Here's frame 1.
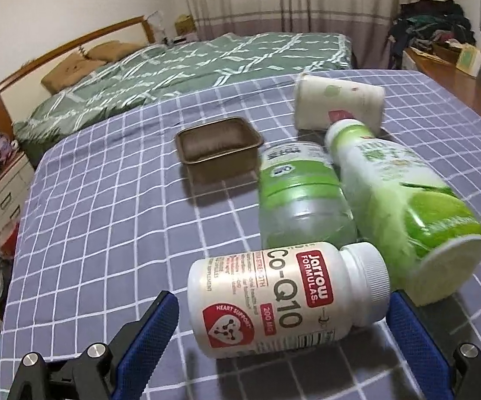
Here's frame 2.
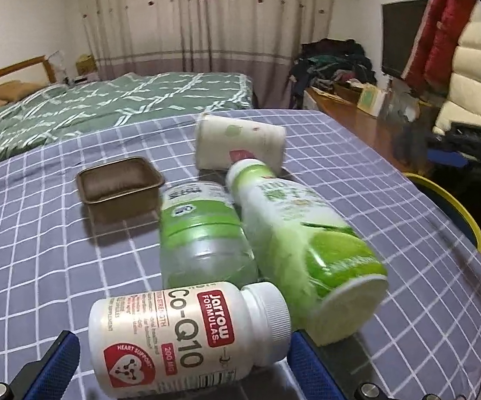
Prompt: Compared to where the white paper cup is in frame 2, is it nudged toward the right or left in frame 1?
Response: right

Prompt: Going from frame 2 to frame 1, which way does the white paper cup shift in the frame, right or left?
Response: right

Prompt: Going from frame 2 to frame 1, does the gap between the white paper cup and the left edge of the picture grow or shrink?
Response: grow

